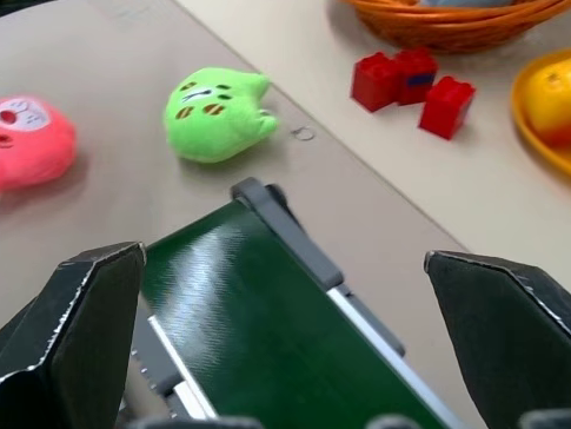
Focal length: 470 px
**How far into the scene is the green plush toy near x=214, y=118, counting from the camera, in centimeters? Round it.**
It's about 36 centimeters away.

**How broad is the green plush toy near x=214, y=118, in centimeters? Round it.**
Maybe 8 centimeters.

